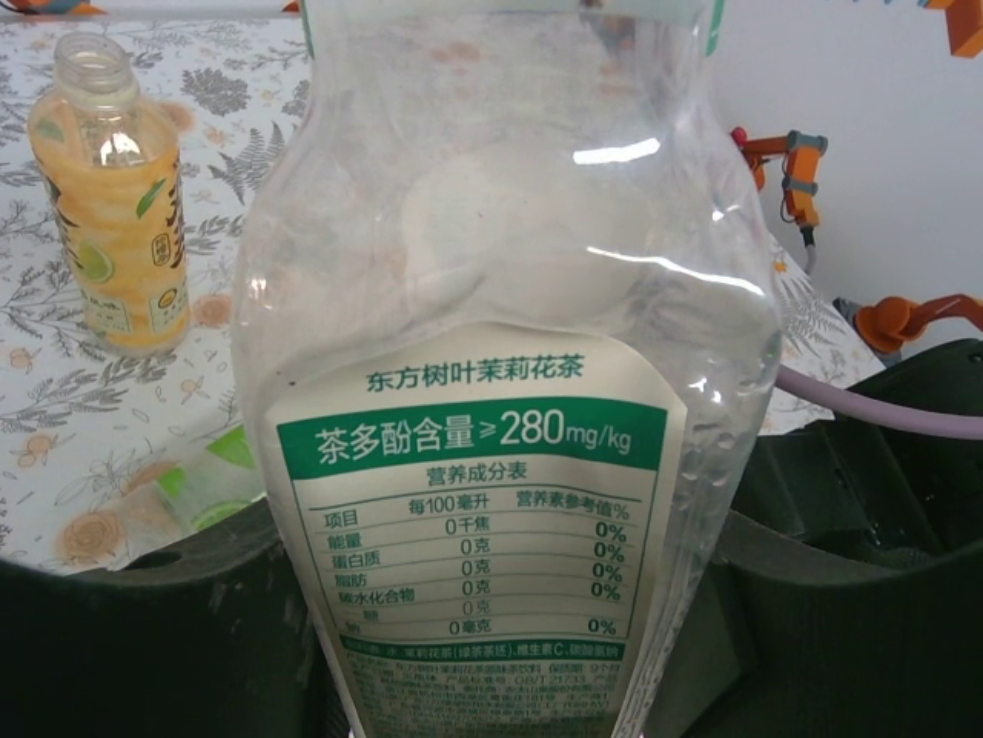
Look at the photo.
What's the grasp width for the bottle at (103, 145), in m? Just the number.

0.063

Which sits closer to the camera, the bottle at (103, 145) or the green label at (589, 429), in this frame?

green label

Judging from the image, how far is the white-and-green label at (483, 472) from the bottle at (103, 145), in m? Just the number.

0.291

